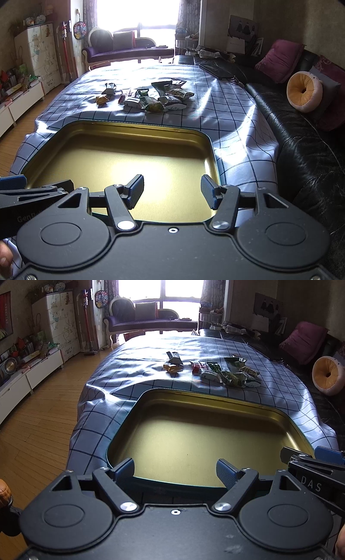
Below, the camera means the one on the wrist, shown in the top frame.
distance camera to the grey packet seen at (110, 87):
429 mm
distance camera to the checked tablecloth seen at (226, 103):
421 mm
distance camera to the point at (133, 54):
2456 mm
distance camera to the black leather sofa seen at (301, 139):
668 mm
